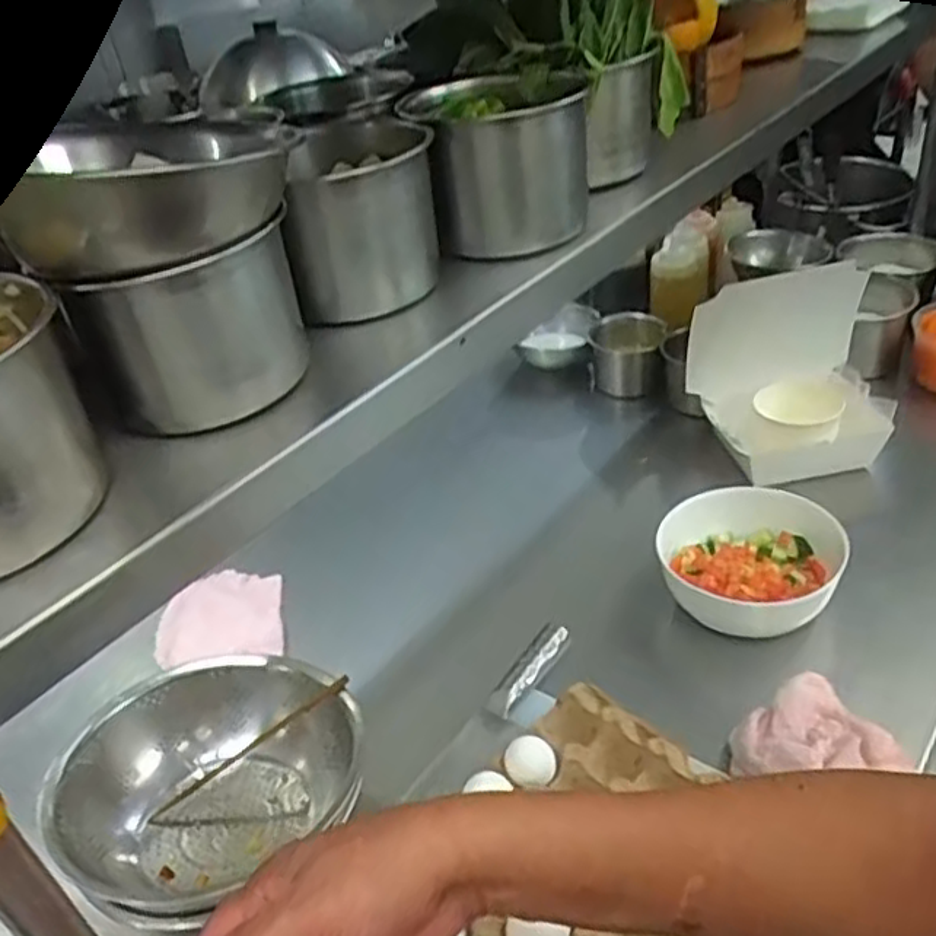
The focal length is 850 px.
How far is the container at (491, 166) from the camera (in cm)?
55.8
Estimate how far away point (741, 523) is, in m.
0.861
